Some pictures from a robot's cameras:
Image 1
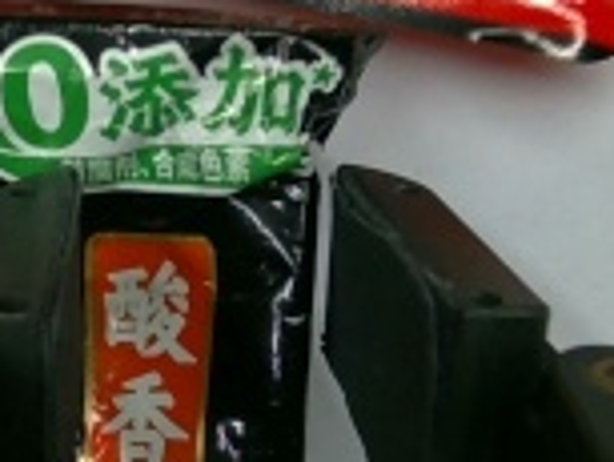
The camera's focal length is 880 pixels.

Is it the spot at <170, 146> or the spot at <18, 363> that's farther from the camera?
spot at <170, 146>
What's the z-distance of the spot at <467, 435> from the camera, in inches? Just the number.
3.1
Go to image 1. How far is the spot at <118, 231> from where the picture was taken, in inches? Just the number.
4.0
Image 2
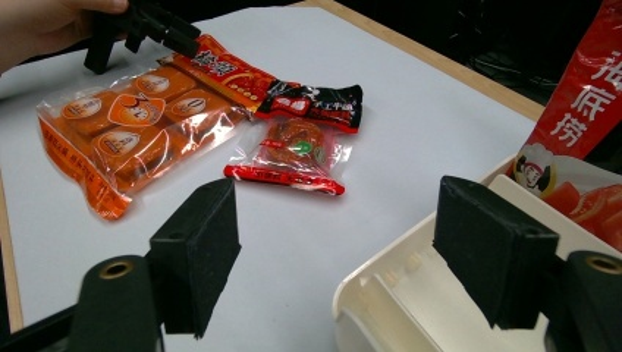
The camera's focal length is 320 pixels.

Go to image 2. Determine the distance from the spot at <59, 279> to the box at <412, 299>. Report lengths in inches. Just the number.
10.4
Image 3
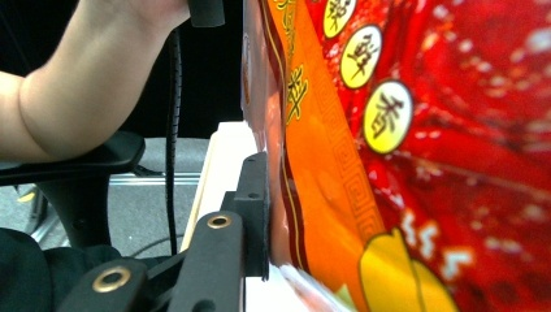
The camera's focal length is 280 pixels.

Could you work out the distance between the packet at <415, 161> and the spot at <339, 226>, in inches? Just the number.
0.9
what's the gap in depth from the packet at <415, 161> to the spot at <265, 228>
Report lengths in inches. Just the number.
1.8
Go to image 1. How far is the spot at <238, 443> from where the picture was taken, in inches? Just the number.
4.1
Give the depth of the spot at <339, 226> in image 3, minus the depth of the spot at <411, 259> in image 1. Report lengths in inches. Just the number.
-0.8
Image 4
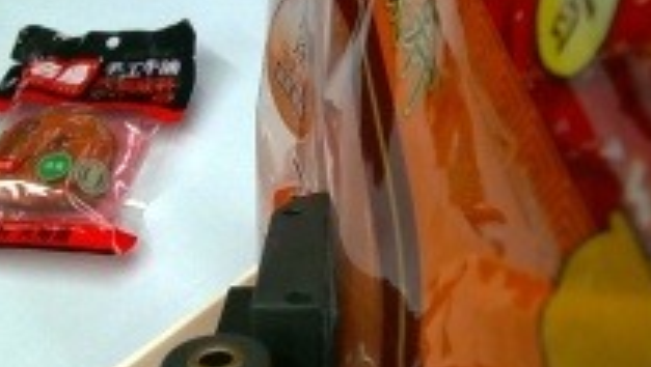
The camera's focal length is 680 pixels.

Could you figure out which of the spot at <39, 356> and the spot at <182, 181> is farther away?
spot at <182, 181>
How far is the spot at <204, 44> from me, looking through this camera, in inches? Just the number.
16.4
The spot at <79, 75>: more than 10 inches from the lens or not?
yes
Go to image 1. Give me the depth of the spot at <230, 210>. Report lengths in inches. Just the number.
4.1
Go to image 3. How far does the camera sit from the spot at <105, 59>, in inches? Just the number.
10.6
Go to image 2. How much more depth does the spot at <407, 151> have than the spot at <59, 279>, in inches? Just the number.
3.9
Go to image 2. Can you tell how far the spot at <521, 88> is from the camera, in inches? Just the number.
63.0
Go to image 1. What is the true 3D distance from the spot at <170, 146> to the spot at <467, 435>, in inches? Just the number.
1.8
